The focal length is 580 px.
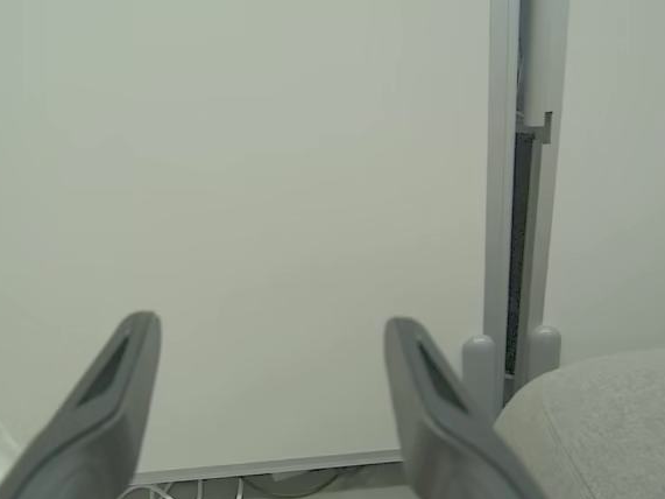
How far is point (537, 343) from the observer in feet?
2.405

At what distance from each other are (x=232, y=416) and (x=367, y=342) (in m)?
0.203

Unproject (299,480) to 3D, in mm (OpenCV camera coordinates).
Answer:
(-49, 342, 818)

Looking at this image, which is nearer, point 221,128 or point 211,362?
point 221,128

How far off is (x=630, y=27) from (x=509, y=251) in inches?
10.12

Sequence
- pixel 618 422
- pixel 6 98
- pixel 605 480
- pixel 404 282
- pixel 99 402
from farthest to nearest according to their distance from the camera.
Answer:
pixel 404 282 > pixel 6 98 > pixel 618 422 > pixel 605 480 > pixel 99 402

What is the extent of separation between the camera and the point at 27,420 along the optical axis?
2.283 feet

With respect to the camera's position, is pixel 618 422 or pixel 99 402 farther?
pixel 618 422

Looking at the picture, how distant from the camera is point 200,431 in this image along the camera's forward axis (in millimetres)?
726

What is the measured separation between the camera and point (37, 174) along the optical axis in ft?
1.993

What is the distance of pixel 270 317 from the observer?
2.246ft

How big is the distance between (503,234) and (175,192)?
377 mm

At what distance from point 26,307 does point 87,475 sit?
67.2 cm

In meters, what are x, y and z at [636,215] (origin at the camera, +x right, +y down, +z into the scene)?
(0.347, -0.038, 0.693)

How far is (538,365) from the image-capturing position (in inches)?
29.26

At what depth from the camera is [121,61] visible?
58.3cm

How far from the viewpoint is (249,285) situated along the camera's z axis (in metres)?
0.668

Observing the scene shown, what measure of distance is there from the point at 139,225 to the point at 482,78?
40.1 cm

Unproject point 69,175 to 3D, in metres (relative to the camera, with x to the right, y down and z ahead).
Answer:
(-0.290, -0.082, 0.611)

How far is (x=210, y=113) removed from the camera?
1.992ft

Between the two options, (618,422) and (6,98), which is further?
(6,98)

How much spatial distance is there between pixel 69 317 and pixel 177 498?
0.327 metres

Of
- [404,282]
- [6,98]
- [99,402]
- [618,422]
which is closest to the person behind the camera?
[99,402]
